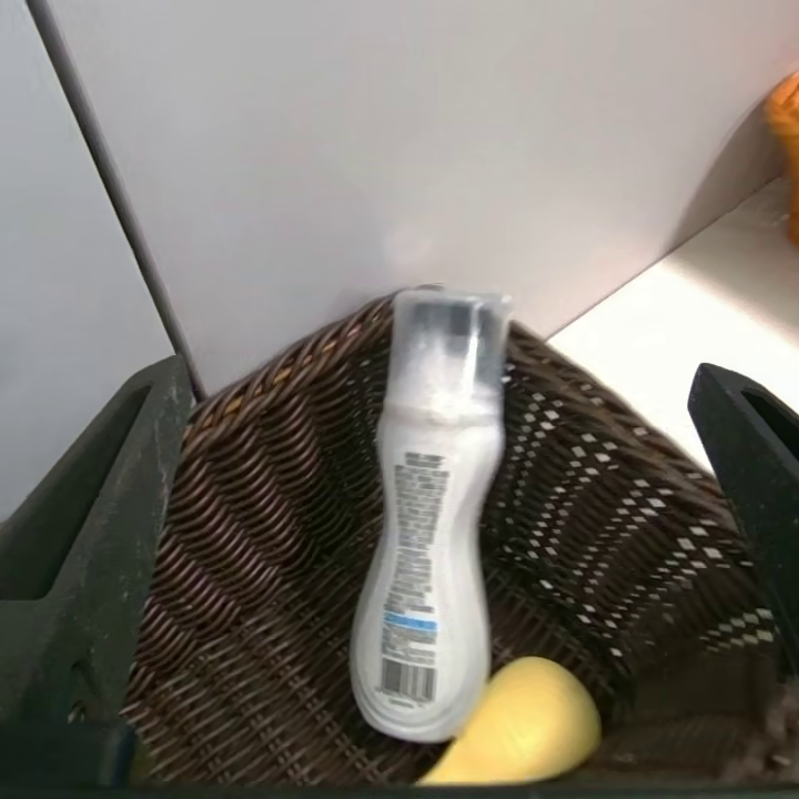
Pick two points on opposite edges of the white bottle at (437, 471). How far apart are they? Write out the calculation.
Real span ≈ 15.5 cm
Opposite edges: (412, 742), (454, 292)
Apparent span = √((454 - 412)² + (742 - 292)²) = 452 px
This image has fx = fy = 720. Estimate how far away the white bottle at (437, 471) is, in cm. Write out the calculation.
Distance from the camera = focal length · real span / apparent span = 720 · 15.5 / 452 = 24.7 cm
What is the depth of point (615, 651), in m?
0.280
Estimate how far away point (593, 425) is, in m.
0.246
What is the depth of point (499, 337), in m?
0.250
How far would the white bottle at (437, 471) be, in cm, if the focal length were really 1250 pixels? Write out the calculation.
Distance from the camera = focal length · real span / apparent span = 1250 · 15.5 / 452 = 42.9 cm
